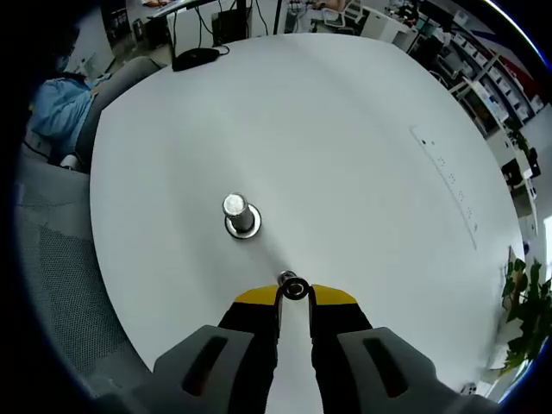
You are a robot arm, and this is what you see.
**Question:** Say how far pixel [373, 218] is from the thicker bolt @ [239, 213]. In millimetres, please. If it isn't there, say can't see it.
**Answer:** approx. 163 mm

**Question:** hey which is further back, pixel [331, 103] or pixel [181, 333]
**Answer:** pixel [331, 103]

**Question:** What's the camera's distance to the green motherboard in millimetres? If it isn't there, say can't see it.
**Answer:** can't see it

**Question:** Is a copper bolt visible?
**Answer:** no

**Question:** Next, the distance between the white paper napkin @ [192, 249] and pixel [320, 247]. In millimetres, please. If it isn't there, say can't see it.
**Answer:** can't see it

